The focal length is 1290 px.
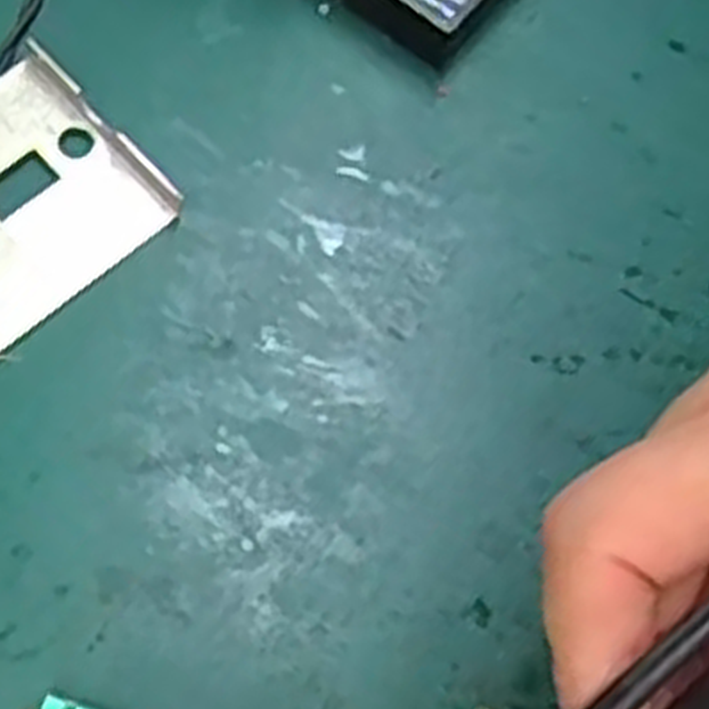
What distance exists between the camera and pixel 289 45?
0.376 metres

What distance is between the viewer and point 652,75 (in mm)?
384

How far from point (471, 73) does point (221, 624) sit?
173 millimetres

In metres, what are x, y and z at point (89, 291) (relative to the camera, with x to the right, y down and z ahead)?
(-0.070, -0.017, 0.335)

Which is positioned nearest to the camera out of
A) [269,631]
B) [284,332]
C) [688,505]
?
[688,505]

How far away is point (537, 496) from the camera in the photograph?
0.332m

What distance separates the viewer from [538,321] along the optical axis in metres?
0.350

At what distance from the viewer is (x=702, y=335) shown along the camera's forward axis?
14.02 inches

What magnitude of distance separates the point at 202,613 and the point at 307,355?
0.239ft

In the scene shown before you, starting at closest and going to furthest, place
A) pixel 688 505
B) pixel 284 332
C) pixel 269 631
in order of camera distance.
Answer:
1. pixel 688 505
2. pixel 269 631
3. pixel 284 332

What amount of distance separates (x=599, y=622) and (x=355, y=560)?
12.2 cm

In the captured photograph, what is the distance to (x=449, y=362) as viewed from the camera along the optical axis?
0.342m

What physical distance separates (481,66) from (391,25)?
0.029 metres

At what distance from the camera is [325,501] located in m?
0.323

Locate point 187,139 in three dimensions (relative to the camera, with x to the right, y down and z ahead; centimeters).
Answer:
(-4.6, -6.0, 35.6)

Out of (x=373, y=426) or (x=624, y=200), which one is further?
(x=624, y=200)

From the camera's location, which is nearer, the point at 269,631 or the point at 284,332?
the point at 269,631

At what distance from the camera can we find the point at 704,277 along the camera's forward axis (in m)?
0.362

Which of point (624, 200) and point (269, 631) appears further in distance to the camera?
point (624, 200)

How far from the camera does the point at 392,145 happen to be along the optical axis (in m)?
0.364

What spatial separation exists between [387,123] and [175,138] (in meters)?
0.060

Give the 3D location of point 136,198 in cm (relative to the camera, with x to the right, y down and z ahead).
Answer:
(-5.9, -4.3, 34.7)

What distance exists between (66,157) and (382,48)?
9.7cm
